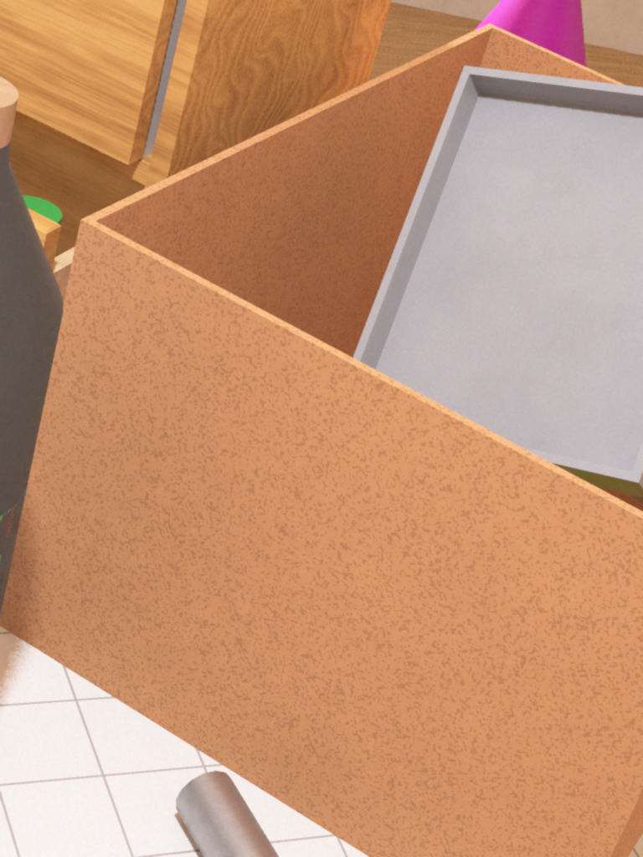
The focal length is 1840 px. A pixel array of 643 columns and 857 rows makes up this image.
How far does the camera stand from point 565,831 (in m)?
0.744

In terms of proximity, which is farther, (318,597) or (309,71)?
(309,71)

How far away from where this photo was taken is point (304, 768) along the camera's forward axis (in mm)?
803

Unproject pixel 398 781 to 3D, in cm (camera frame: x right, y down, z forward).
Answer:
(3.3, 14.9, 77.9)

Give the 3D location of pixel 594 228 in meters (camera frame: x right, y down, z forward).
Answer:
(0.118, -0.087, 0.798)

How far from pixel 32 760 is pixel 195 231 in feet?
0.812

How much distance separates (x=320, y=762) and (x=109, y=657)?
0.367 feet

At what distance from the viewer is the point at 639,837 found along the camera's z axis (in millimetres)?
851

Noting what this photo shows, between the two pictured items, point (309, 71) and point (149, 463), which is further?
point (309, 71)

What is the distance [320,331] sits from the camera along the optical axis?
3.446 ft

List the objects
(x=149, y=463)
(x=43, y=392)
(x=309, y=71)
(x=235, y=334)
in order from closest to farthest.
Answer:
1. (x=43, y=392)
2. (x=235, y=334)
3. (x=149, y=463)
4. (x=309, y=71)

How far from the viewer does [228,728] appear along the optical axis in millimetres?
817

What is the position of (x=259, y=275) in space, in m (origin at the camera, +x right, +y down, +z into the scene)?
(-0.032, -0.077, 0.931)

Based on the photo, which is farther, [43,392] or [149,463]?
[149,463]

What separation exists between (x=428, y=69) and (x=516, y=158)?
0.191 meters

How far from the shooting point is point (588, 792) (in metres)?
0.731

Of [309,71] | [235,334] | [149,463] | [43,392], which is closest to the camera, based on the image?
[43,392]

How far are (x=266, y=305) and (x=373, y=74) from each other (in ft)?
9.031

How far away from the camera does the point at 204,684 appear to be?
2.670 ft

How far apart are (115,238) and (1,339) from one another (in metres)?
0.125

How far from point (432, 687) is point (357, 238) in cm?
35.3

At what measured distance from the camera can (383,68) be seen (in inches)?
144.69

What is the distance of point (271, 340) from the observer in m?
0.724
